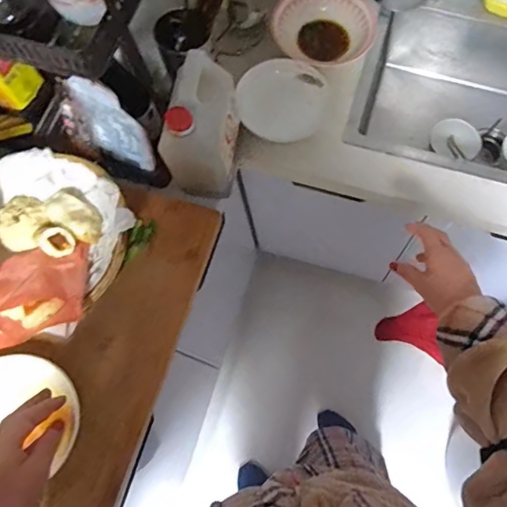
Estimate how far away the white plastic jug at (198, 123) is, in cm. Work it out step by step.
Edges: (204, 50), (191, 195)
Physical size ≈ 23.5 cm
Size in pixels = √((204 − 191)² + (195 − 50)²) = 146 px
Focal length ≈ 460 px
Distance from the camera = focal length × physical size ÷ size in pixels = 460 × 23.5 ÷ 146 = 74.0 cm
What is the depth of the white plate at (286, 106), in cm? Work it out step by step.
Edges: (235, 97), (326, 97)
Physical size ≈ 18.0 cm
Size in pixels = 326 − 235 = 91 px
Distance from the camera = focal length × physical size ÷ size in pixels = 460 × 18.0 ÷ 91 = 91.0 cm
